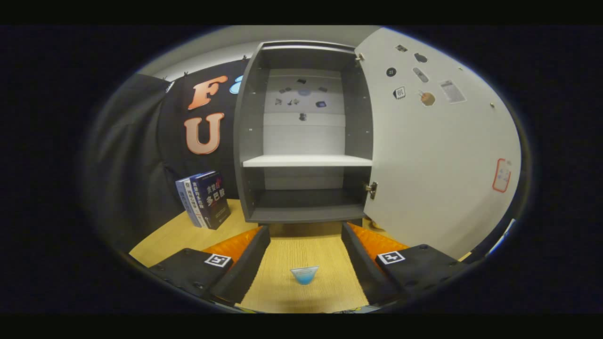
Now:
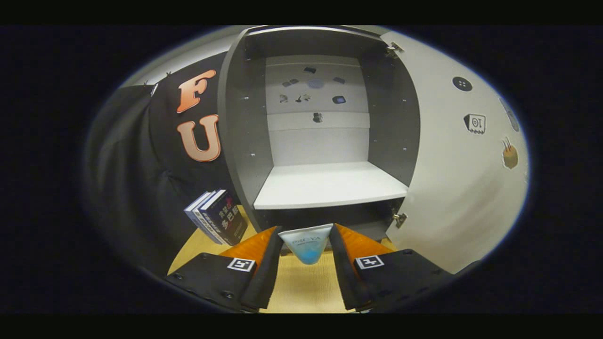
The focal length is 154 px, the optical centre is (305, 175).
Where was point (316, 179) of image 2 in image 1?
[298, 157]
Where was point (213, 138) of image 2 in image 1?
[214, 133]
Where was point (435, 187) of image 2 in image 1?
[390, 146]
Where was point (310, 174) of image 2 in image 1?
[293, 156]
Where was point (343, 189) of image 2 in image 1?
[318, 160]
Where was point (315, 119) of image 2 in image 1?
[301, 118]
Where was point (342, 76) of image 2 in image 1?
[326, 86]
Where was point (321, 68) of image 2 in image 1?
[310, 80]
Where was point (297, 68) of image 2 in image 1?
[292, 79]
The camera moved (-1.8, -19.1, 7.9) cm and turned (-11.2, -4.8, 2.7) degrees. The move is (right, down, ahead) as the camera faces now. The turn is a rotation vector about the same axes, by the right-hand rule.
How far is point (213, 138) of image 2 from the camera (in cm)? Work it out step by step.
In image 1: (214, 133)
Lens distortion: too large to triangulate
Depth by eye ≈ 64.8 cm
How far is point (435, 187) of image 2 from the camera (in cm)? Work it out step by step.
In image 1: (390, 146)
Lens distortion: too large to triangulate
Depth by eye ≈ 23.2 cm
